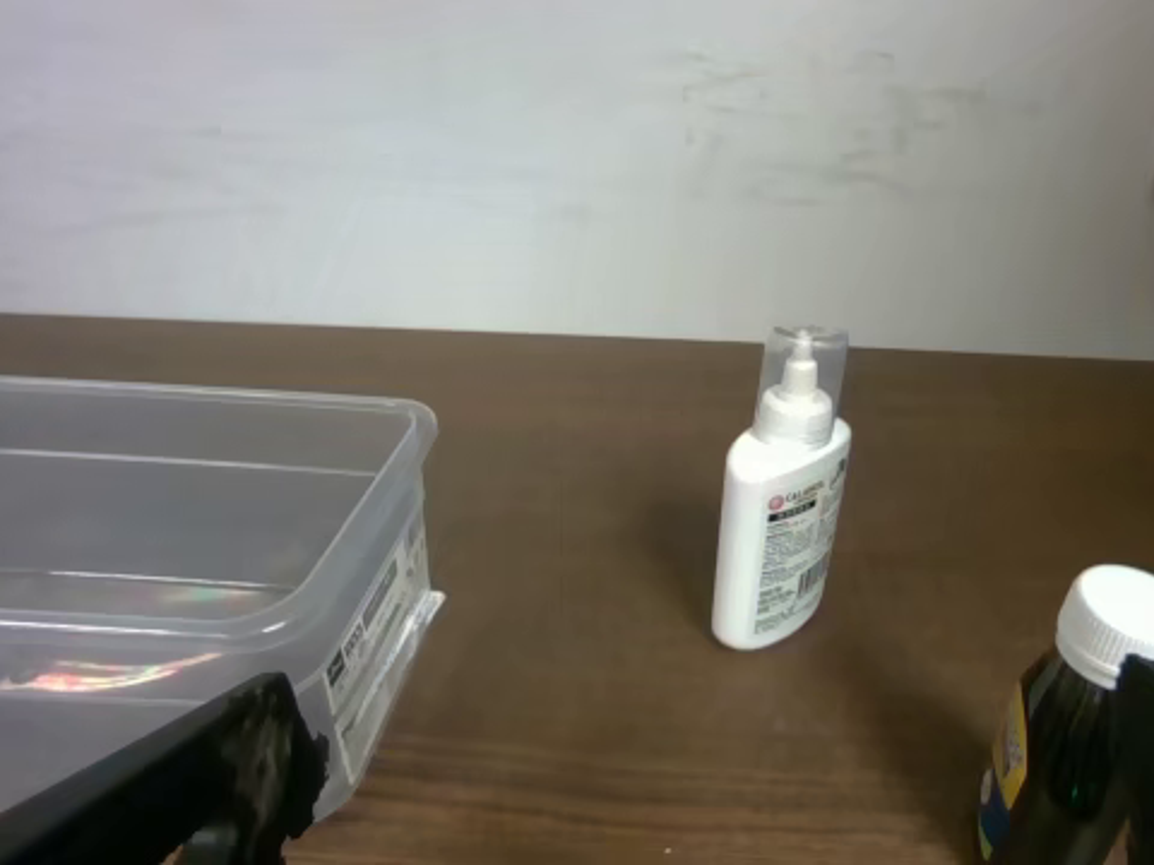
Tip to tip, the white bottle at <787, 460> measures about 0.13 m.
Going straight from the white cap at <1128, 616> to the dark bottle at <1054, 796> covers 0.06 m.
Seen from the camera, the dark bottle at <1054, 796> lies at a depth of 0.22 m.
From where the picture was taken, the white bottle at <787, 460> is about 0.29 m away.
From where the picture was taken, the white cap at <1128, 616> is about 0.20 m away.
